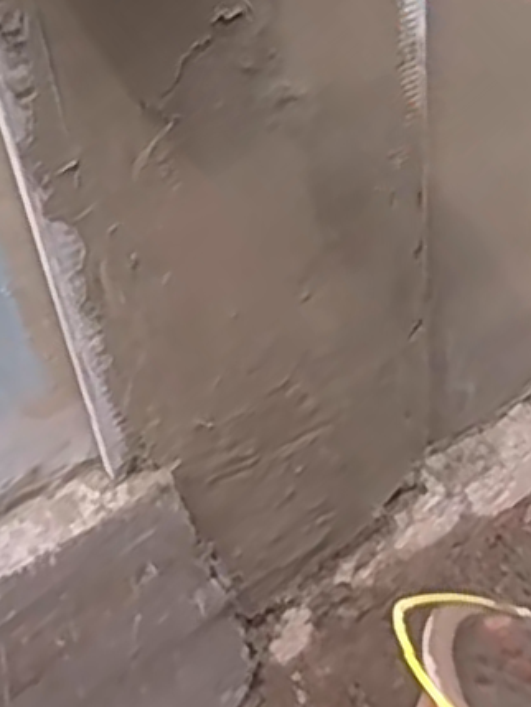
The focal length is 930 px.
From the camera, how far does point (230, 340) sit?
0.60 m

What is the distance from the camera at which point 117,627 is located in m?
0.69

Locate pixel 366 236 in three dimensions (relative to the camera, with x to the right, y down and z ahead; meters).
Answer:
(0.066, -0.078, 0.609)

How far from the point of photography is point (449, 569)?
917 millimetres

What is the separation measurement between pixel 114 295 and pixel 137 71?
0.14m

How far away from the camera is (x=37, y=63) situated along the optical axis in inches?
16.31

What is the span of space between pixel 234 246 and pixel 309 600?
399 millimetres

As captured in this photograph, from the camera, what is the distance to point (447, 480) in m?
0.88

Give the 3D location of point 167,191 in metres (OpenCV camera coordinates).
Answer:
(-0.053, -0.088, 0.499)

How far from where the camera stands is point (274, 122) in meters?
0.51

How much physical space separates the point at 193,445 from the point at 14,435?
0.391ft

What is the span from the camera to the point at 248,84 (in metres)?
0.48

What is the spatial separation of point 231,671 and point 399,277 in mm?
356

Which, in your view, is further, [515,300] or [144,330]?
[515,300]

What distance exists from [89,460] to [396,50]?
33.1 cm

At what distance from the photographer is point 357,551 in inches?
33.39

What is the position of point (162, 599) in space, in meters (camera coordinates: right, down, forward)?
(-0.071, 0.163, 0.703)

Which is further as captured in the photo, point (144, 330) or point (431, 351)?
point (431, 351)

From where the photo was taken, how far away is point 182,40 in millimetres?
444

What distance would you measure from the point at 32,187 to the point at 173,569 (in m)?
0.33
